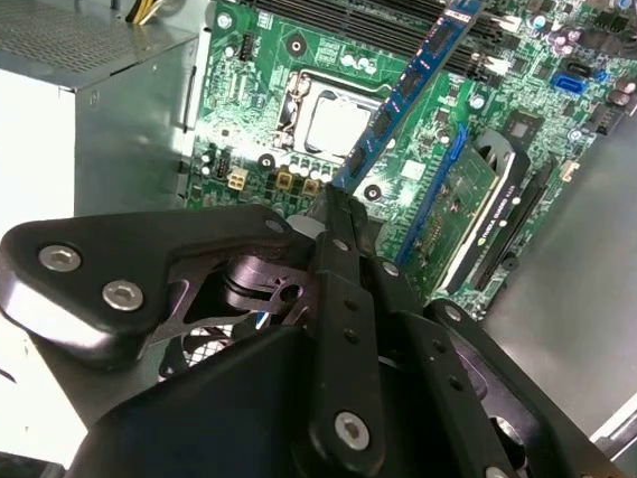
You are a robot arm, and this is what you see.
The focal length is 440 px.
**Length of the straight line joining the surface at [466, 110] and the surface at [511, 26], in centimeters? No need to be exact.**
Around 6 centimeters.

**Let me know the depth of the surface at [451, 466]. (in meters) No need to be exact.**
About 0.07 meters.

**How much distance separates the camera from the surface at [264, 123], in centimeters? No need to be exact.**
Estimated at 28 centimeters.

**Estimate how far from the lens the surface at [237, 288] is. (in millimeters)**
114 millimeters.

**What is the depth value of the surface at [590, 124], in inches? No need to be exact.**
Estimated at 11 inches.

